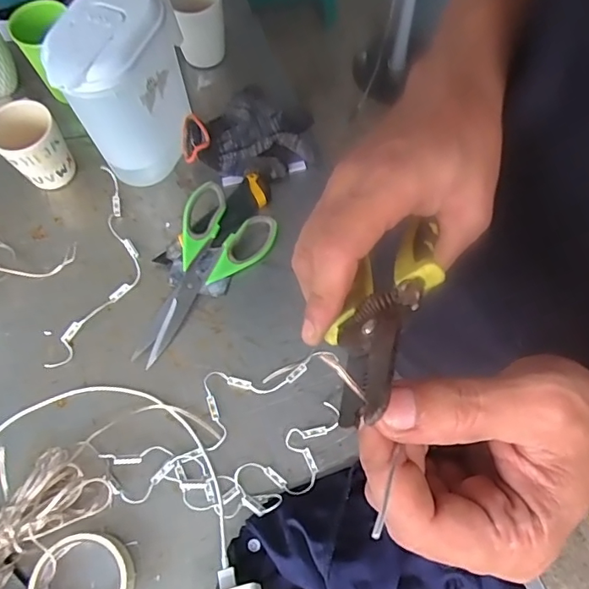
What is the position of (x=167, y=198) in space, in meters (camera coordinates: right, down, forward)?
(-0.162, -0.123, 0.667)

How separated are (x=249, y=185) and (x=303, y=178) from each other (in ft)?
0.250

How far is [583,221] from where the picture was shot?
8.95 inches

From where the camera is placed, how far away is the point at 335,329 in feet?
0.759

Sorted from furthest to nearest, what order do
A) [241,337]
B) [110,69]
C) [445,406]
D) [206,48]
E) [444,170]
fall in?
[206,48], [241,337], [110,69], [444,170], [445,406]

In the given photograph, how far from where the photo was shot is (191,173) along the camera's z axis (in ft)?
2.209

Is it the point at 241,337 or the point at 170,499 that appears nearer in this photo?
the point at 170,499

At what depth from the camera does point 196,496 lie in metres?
0.509

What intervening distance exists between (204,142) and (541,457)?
22.12 inches

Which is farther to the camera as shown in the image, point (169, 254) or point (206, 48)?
point (206, 48)

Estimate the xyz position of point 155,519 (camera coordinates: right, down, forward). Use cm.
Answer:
(-14.1, 22.8, 51.3)

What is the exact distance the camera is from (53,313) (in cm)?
60.2

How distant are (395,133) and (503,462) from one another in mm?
155

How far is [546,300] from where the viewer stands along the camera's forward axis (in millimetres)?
258

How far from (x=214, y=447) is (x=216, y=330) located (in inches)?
5.17

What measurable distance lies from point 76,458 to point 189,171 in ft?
1.217

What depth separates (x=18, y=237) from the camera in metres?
0.653

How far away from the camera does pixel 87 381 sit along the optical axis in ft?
1.876

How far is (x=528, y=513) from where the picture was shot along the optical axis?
6.51 inches

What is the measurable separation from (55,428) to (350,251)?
467 mm

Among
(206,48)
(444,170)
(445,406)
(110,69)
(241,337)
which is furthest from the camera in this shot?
(206,48)

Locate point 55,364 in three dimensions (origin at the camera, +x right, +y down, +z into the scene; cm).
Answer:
(-26.8, 8.0, 58.1)
